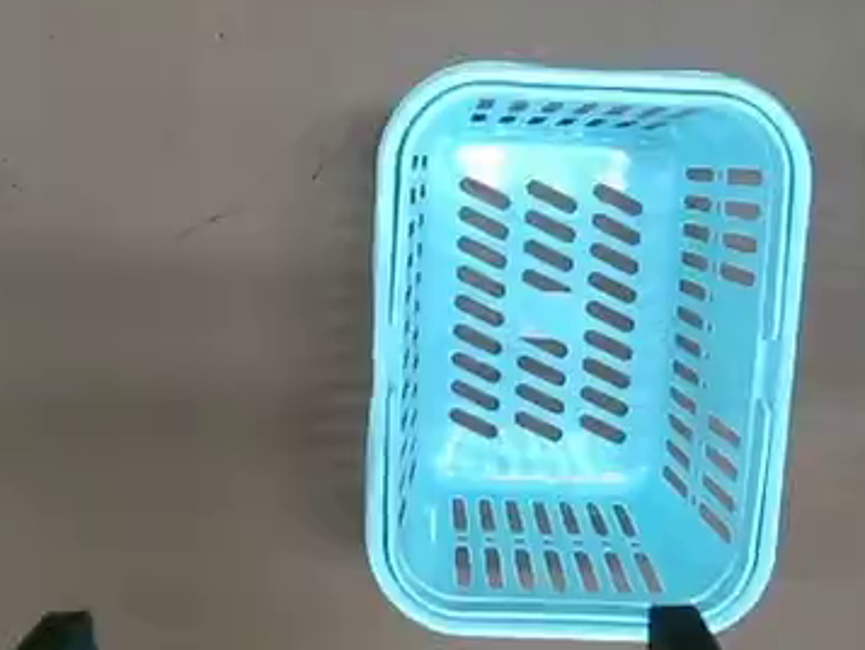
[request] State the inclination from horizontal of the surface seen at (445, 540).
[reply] 83°
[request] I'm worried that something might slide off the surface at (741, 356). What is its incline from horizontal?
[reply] 86°
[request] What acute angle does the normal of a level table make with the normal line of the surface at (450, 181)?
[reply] 11°
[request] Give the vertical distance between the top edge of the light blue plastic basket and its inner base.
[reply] 15.4 cm
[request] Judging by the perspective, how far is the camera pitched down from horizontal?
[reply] 81°
